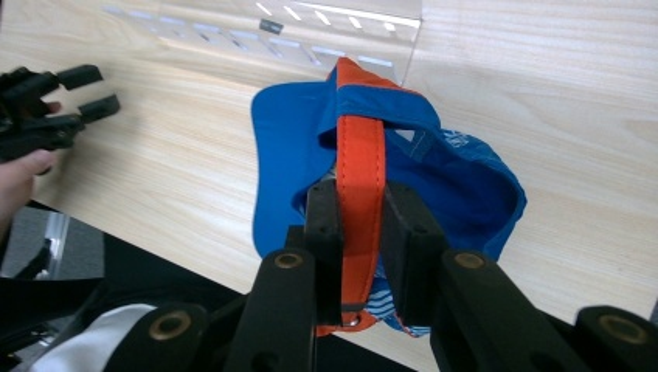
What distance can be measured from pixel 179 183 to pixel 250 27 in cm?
18.9

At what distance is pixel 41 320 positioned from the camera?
0.49 m

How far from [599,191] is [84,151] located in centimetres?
54.8

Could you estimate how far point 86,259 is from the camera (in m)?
1.25

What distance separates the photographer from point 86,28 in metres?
0.42

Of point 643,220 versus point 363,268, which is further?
point 643,220

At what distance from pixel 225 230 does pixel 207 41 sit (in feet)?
0.68

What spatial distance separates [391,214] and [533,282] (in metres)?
0.25

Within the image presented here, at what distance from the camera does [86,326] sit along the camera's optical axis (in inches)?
18.52

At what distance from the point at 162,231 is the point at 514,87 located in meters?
0.39

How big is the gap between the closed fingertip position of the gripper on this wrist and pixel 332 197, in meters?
0.02

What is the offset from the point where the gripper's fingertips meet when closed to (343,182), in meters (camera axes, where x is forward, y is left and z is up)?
(-0.007, 0.004, 0.008)

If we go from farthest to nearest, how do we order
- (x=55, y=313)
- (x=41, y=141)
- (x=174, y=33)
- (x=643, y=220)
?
(x=55, y=313) → (x=174, y=33) → (x=41, y=141) → (x=643, y=220)

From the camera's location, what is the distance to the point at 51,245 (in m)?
1.29

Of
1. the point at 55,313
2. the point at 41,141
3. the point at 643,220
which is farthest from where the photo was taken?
the point at 55,313

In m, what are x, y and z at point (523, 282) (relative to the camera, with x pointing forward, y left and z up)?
(0.276, -0.161, -0.080)

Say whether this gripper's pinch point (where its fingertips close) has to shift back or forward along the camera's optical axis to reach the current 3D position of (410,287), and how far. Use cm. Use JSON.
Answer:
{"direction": "back", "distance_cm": 3.5}

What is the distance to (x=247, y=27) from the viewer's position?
35.1 centimetres

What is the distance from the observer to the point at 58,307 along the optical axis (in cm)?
50.7

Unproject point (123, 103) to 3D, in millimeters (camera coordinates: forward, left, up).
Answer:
(405, 248, 100)

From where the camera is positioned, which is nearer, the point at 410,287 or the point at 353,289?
the point at 410,287

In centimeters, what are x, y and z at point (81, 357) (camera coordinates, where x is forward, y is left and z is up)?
(36.3, 26.8, -18.7)

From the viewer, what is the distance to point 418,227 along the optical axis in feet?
0.25

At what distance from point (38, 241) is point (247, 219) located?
56.07 inches

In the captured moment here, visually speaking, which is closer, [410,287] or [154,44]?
[410,287]

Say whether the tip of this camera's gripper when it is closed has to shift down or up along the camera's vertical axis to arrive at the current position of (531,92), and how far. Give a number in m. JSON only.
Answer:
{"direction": "up", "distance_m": 0.082}

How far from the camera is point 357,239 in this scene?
0.11 meters
